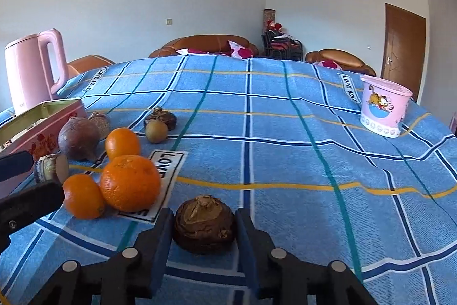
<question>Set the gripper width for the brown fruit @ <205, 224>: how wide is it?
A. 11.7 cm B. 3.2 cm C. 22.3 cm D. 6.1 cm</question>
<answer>B. 3.2 cm</answer>
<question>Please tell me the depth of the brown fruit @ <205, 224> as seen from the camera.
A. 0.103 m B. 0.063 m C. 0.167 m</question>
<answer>A. 0.103 m</answer>
